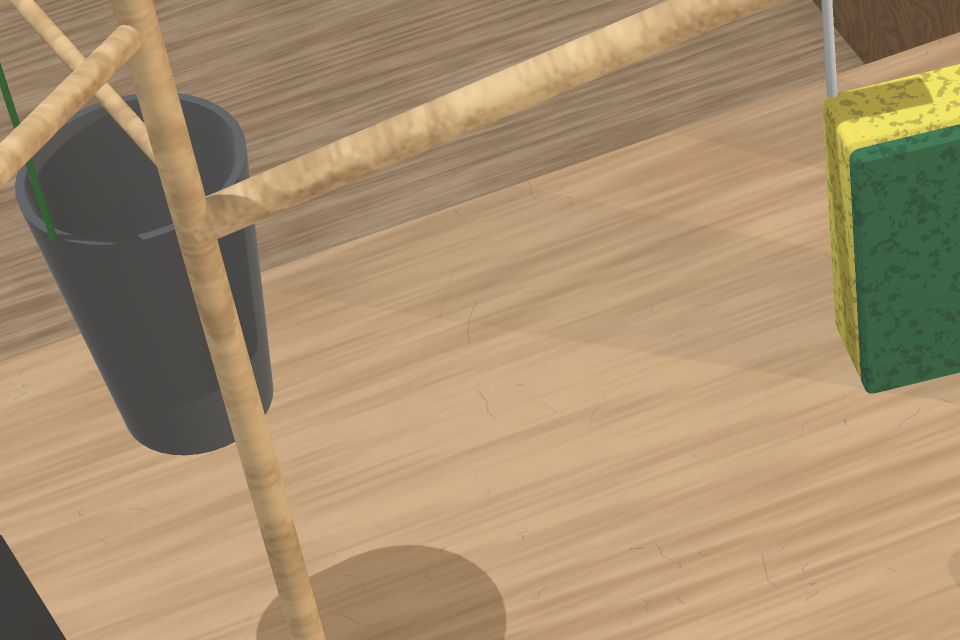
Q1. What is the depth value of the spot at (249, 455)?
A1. Close to 0.787 m.

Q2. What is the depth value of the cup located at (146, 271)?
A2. Close to 0.836 m.

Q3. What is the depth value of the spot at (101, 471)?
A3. Close to 1.080 m.

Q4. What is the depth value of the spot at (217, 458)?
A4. Close to 1.076 m.

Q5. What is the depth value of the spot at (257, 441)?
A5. Close to 0.783 m.

